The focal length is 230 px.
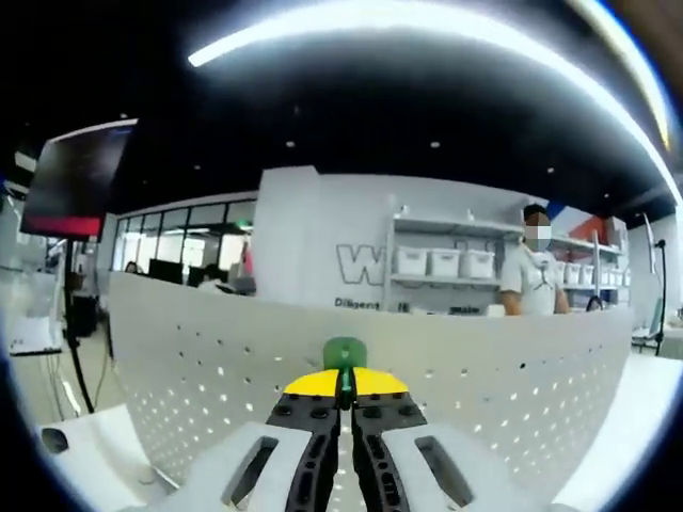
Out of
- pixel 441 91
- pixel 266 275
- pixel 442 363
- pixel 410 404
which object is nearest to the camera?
pixel 410 404

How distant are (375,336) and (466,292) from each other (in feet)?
8.093

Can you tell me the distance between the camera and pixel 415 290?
2.300m

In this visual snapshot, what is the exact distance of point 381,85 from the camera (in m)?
1.468

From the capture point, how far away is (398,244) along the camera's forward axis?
2.562m

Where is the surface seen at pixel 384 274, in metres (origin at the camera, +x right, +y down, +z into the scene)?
(0.457, 0.127, 2.630)

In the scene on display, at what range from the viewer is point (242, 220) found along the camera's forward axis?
3531 millimetres

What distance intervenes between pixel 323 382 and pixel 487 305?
2.649m

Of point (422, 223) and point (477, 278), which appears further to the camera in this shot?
point (422, 223)

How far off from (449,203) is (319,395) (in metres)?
2.954

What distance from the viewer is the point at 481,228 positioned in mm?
2079

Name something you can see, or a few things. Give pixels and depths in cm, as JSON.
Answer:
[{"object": "green hook", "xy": [344, 354], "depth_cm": 11.8}, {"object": "white pegboard", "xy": [427, 373], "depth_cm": 12.9}]

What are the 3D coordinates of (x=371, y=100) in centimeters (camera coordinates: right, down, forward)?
(23.8, -148.4, 165.8)

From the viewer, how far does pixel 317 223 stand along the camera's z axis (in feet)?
9.180

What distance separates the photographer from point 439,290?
2.262 m

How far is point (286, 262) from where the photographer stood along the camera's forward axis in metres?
2.660

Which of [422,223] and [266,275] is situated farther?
[266,275]

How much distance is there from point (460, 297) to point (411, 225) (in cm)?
94.6
